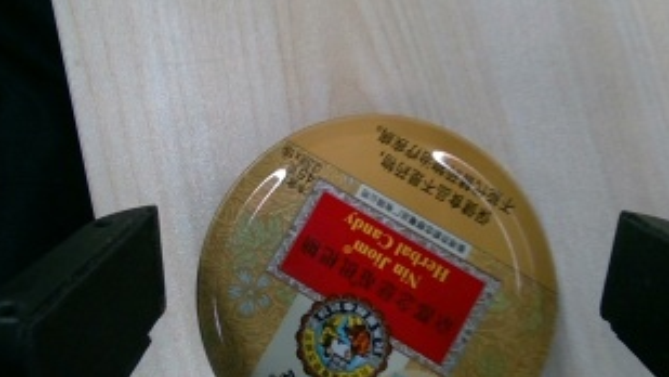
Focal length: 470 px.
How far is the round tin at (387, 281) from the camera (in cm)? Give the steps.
Actual size ≈ 6.9 cm
Opposite edges: (200, 281), (555, 281)
Apparent size = 555 − 200 = 355 px
Depth = focal length × actual size ÷ apparent size = 470 × 6.9 ÷ 355 = 9.1 cm
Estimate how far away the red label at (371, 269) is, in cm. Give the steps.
Actual size ≈ 3.5 cm
Opposite edges: (303, 229), (461, 323)
Apparent size = √((461 − 303)² + (323 − 229)²) = 184 px
Depth = focal length × actual size ÷ apparent size = 470 × 3.5 ÷ 184 = 8.9 cm
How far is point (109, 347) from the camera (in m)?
0.071
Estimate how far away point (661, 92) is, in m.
0.115
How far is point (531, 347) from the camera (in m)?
0.089
